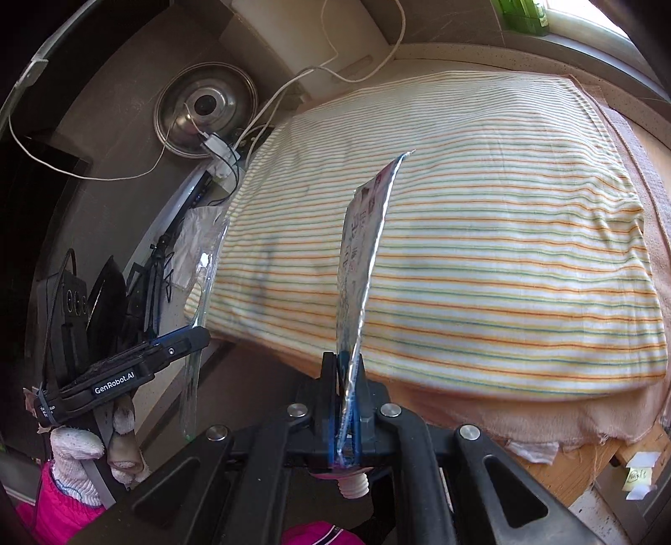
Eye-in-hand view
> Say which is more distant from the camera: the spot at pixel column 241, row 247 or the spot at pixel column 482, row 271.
the spot at pixel column 241, row 247
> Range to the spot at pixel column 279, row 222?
31.2cm
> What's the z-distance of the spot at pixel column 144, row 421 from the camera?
34.6cm
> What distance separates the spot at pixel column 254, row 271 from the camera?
29.7cm
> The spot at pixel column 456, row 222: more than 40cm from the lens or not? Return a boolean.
false
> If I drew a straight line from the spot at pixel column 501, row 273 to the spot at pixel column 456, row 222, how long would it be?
5.7cm
